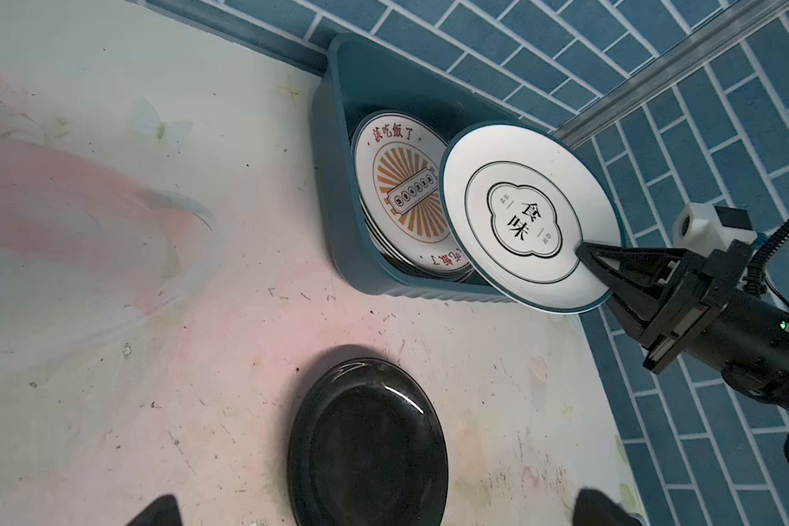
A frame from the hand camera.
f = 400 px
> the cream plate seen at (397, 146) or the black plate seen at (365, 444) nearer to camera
The black plate.
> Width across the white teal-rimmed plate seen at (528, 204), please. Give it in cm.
17.7cm.
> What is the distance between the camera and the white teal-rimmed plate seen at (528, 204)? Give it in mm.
361mm.
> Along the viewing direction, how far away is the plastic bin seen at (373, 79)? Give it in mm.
434mm.
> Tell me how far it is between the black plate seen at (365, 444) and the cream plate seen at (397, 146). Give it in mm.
280mm.
